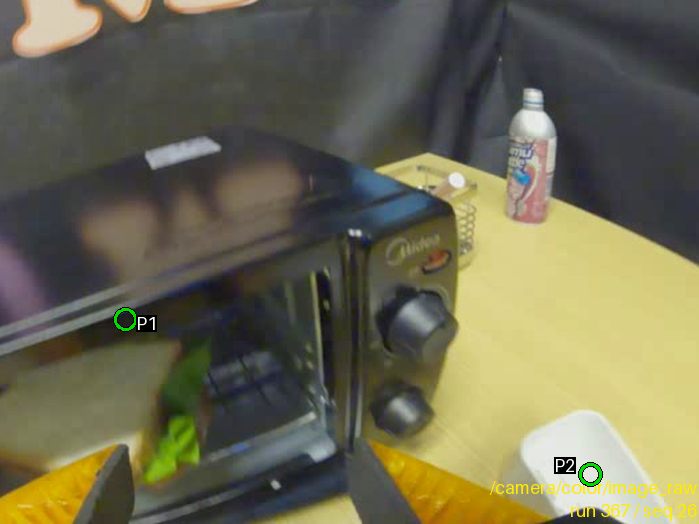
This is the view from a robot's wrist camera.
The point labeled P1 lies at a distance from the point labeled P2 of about 258 millimeters.
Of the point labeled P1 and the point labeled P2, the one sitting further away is the point labeled P2.
